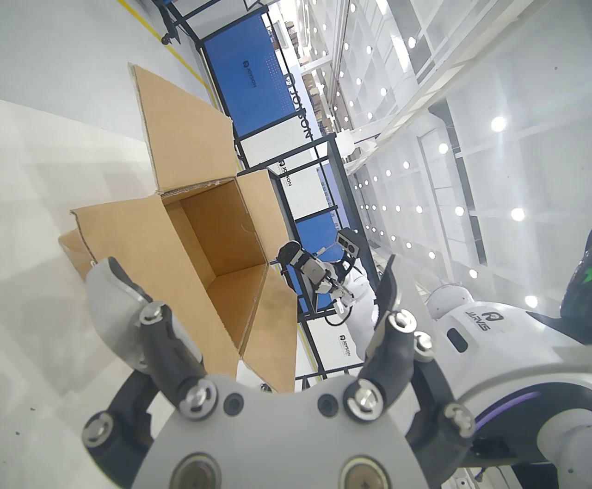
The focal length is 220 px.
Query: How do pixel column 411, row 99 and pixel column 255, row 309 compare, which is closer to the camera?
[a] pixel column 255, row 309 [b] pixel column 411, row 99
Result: a
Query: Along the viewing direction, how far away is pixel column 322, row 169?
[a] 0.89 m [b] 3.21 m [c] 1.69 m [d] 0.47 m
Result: b
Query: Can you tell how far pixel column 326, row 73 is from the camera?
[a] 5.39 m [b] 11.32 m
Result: a
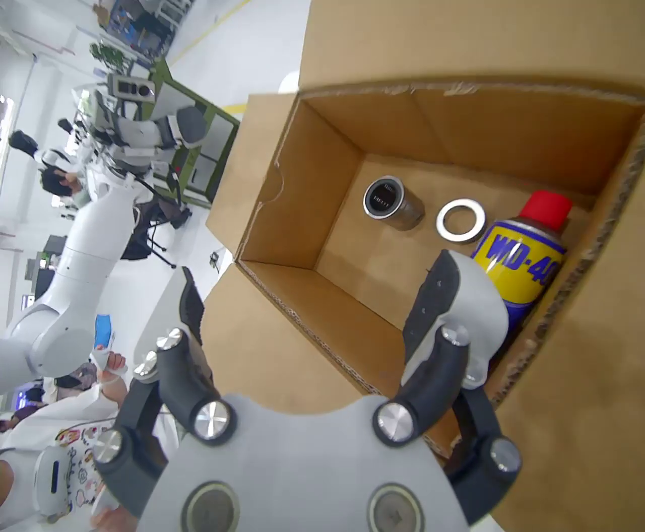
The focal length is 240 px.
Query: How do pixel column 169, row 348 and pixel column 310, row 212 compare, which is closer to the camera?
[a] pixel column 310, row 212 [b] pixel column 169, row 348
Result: b
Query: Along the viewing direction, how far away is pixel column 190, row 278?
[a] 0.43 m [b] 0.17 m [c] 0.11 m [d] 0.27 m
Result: c
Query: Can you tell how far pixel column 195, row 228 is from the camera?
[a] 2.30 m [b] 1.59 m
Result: a
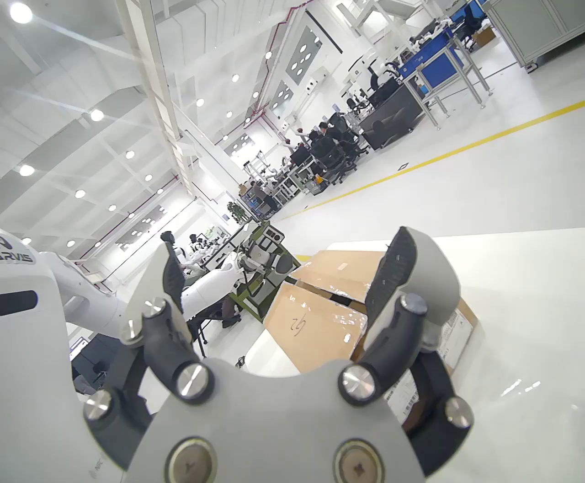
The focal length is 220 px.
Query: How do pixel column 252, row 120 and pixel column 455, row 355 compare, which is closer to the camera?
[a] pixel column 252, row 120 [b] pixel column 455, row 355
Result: b
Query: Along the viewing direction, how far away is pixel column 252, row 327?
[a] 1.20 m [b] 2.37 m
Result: b
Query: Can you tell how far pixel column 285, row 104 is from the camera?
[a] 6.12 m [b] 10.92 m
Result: a
